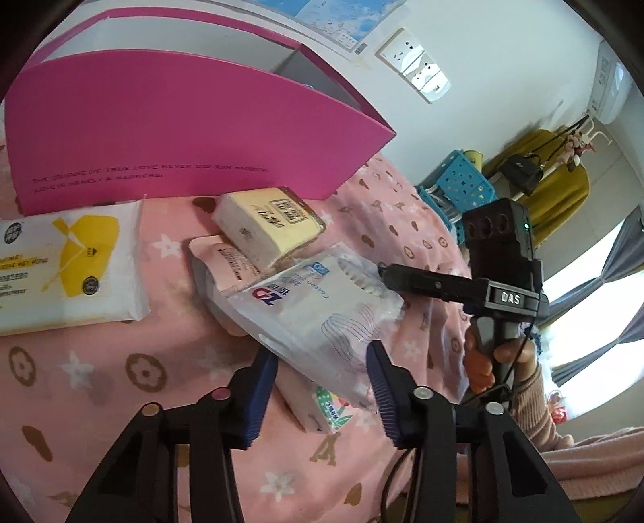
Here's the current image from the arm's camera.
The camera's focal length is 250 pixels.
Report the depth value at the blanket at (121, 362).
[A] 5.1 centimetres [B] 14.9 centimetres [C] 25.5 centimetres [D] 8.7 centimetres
D
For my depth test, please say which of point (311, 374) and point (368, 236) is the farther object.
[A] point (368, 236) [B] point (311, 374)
A
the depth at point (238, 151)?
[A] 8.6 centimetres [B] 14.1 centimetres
B
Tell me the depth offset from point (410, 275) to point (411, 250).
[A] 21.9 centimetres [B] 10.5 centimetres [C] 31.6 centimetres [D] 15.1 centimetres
D
